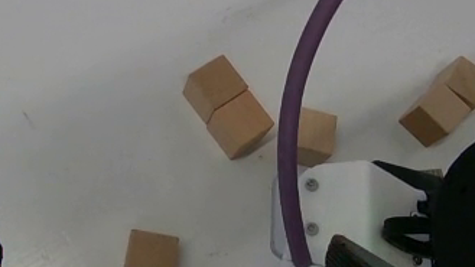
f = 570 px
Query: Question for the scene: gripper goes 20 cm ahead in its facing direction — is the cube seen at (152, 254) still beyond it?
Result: no
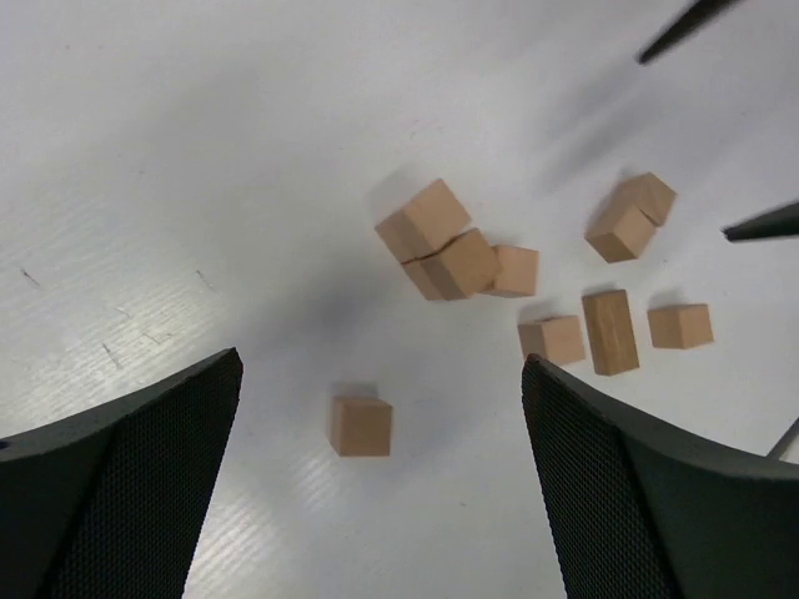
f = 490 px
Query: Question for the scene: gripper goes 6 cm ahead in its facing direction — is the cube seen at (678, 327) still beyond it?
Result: yes
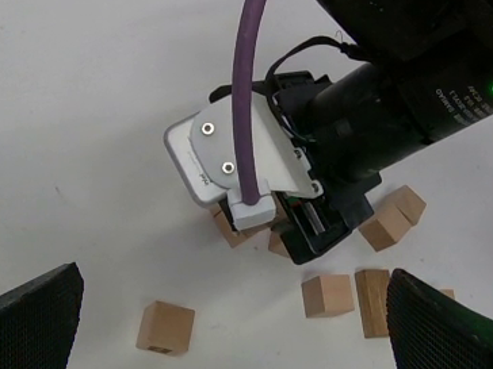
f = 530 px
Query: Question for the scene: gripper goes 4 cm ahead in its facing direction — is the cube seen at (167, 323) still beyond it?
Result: yes
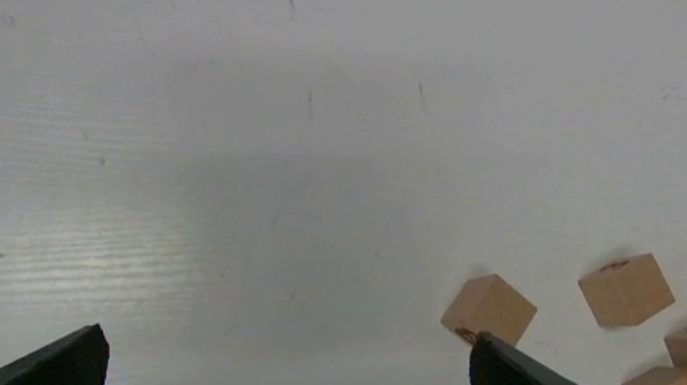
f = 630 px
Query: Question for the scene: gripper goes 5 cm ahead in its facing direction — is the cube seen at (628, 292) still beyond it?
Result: yes
